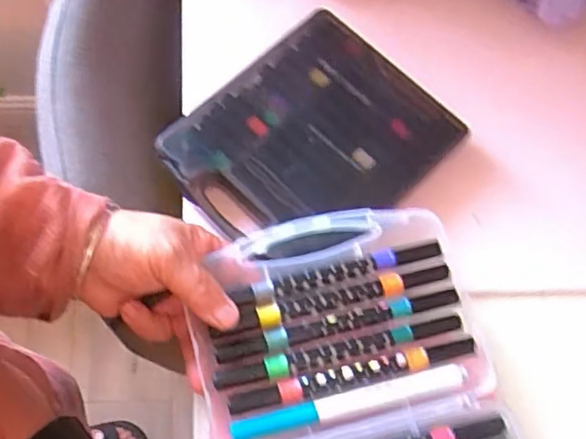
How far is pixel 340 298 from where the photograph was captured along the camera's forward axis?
343 millimetres

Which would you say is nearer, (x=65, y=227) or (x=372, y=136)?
(x=65, y=227)

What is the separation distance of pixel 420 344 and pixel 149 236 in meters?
0.17

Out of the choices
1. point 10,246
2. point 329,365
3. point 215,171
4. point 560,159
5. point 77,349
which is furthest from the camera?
point 77,349

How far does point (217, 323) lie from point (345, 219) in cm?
10.2

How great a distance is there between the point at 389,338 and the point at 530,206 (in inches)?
7.59

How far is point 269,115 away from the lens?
405 millimetres

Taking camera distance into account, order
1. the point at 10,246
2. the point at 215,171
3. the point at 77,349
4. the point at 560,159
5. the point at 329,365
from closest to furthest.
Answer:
the point at 10,246, the point at 329,365, the point at 215,171, the point at 560,159, the point at 77,349

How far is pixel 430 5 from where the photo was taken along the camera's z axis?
1.643 ft

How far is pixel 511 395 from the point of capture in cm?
39.1

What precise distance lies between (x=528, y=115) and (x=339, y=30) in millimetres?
203

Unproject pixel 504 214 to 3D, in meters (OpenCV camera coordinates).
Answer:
(0.151, -0.002, 0.438)

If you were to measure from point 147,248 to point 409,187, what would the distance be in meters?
0.18

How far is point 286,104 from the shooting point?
411 mm

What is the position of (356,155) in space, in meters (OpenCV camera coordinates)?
(0.041, -0.042, 0.402)

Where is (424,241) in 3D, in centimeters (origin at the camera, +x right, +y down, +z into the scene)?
(7.9, 1.4, 36.5)

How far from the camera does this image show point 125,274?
313mm

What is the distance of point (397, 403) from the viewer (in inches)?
12.95

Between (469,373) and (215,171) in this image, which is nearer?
(469,373)

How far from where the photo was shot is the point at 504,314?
402 mm

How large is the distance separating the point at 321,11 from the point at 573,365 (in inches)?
11.88

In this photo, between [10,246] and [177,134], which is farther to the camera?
[177,134]

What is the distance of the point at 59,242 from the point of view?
11.91 inches
